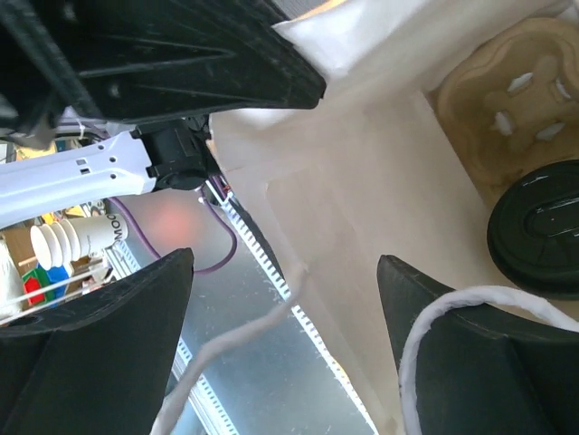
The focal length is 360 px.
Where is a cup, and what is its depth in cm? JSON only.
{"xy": [97, 231], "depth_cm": 74.5}
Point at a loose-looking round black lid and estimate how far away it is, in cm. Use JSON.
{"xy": [534, 224], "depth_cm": 22.6}
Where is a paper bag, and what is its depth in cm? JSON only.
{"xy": [348, 181], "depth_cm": 18.9}
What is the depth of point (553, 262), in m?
0.21
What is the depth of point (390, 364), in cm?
16.7
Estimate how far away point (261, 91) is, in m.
0.13
